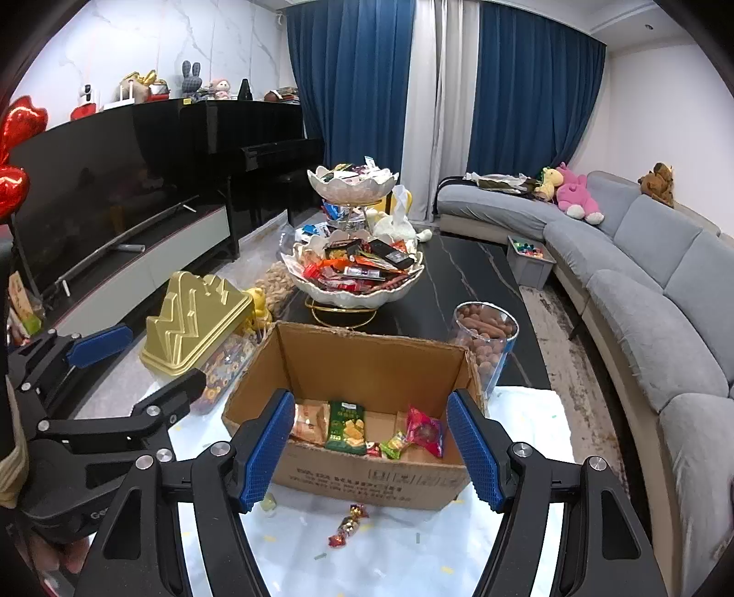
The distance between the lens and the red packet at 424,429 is 0.333 metres.
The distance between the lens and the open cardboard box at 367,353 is 0.328 metres.
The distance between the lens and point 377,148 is 2.182 metres.
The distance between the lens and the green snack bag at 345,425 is 0.347 metres.
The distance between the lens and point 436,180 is 2.219 metres.
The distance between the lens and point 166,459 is 0.073 metres.
